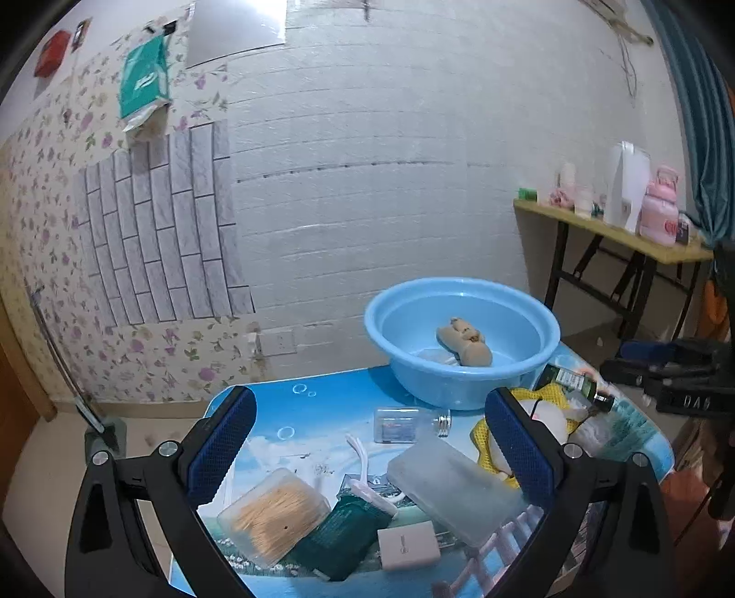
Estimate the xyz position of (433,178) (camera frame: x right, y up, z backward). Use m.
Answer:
(0.191, 0.381, -0.758)

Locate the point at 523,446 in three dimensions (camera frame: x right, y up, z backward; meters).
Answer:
(0.048, -0.044, -0.071)

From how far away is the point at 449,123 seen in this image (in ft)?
2.251

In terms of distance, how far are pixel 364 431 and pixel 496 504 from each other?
171 mm

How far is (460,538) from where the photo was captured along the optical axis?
15.8cm

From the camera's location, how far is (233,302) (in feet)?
2.634

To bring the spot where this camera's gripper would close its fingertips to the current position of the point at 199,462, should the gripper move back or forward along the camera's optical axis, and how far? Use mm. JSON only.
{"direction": "back", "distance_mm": 71}

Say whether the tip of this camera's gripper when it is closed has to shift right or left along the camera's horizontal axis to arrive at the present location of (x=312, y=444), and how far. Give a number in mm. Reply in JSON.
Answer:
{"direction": "left", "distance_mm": 63}

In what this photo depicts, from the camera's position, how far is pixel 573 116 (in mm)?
705

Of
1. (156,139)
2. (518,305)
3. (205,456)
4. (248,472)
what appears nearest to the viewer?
(205,456)

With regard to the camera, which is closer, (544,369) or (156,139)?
(544,369)

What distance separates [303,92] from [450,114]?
0.428 m

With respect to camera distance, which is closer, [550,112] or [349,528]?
[349,528]

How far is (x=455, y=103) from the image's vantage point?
2.158 ft

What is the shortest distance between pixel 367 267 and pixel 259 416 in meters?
0.596

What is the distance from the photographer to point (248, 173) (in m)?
0.651

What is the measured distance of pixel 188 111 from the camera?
51.8cm

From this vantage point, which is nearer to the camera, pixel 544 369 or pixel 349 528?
pixel 349 528

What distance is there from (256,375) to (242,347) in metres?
0.125

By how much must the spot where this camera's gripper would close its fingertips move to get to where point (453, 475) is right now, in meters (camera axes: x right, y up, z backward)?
(0.072, -0.109, -0.073)

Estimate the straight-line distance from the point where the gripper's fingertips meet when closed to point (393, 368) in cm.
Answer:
22.0

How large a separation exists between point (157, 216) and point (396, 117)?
0.751m

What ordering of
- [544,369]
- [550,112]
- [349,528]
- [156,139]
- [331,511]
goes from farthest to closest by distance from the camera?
1. [550,112]
2. [156,139]
3. [544,369]
4. [331,511]
5. [349,528]

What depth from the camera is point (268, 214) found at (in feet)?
2.342

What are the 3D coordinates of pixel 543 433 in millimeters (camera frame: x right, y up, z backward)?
(55, -39, -70)

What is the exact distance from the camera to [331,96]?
0.600 metres

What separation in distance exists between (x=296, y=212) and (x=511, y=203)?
70.7 cm
